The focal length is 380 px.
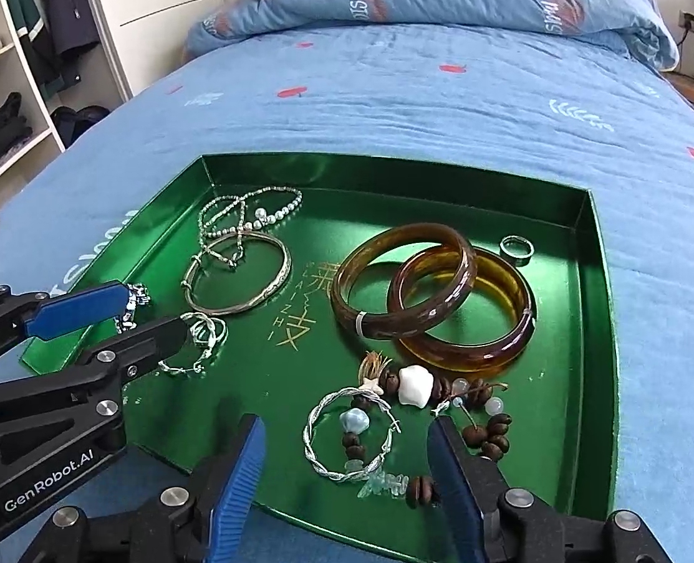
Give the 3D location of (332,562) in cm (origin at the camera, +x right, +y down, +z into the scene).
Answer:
(-0.6, 10.5, 11.6)

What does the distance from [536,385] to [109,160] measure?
1.891 ft

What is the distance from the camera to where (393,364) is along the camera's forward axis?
0.562 feet

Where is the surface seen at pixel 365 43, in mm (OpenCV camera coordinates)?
(39, -524, 726)

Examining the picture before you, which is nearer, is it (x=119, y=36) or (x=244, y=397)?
(x=244, y=397)

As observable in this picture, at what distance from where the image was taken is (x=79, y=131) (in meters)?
1.155

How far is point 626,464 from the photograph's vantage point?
121 millimetres

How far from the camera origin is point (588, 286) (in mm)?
178

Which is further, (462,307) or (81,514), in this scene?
(462,307)

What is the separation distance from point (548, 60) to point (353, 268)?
0.703 m

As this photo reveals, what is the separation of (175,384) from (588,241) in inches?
9.51

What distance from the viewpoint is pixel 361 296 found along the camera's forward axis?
0.206 metres

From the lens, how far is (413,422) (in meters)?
0.153

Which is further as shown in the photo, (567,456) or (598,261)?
(598,261)

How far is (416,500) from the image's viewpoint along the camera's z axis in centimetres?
12.8

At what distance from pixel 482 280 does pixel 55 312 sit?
8.48 inches

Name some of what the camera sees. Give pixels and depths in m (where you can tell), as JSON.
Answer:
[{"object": "green tray", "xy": [595, 284], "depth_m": 0.167}, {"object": "twisted silver bangle", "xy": [350, 436]}, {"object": "bed", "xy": [462, 84], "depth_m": 0.466}]

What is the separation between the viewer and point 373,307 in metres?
0.200
